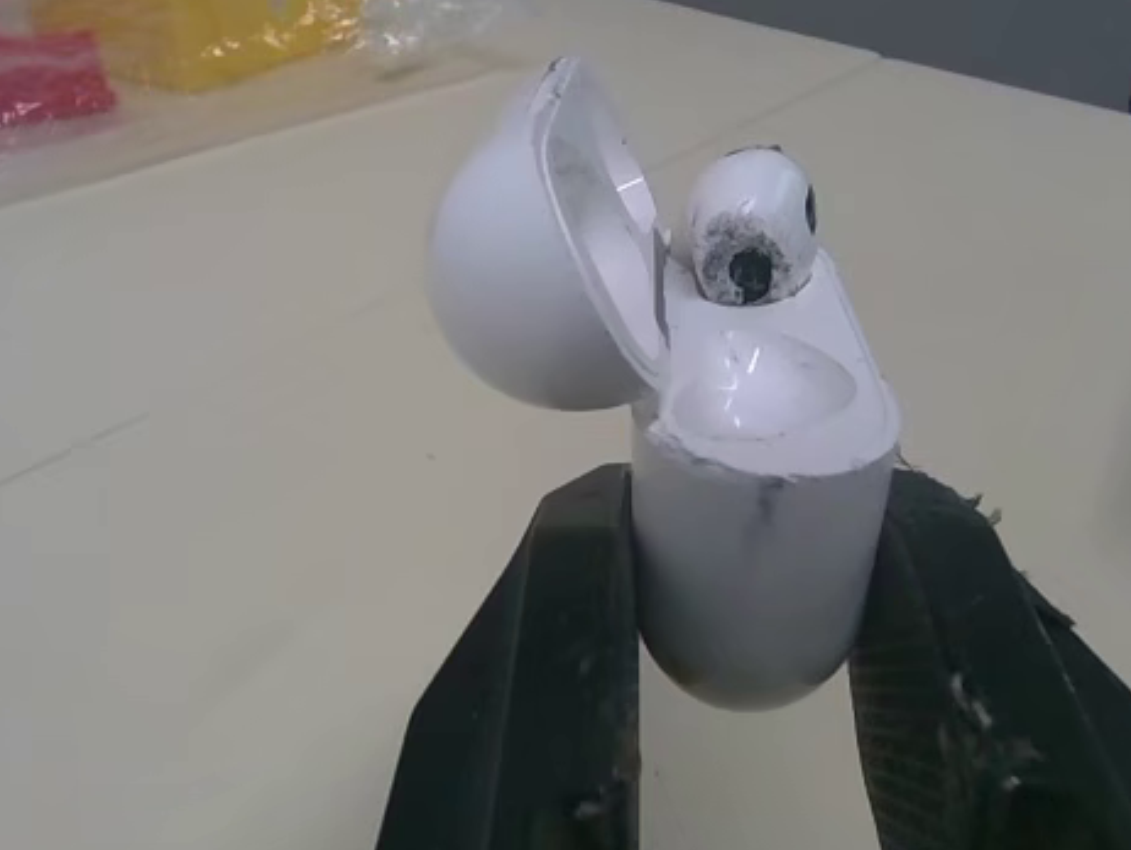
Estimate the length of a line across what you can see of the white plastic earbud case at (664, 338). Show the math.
Physical size ≈ 5.0 cm
Opposite edges: (511, 103), (856, 633)
Size in pixels = √((856 - 511)² + (633 - 103)²) = 632 px
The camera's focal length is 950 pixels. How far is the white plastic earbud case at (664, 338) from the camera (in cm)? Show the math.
Depth = focal length · physical size / size in pixels = 950 · 5.0 / 632 = 7.5 cm
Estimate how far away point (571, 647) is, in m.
0.064
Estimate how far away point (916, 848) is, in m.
0.069
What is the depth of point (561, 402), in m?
0.074
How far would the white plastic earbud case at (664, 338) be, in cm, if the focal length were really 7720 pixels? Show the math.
Depth = focal length · physical size / size in pixels = 7720 · 5.0 / 632 = 61.1 cm
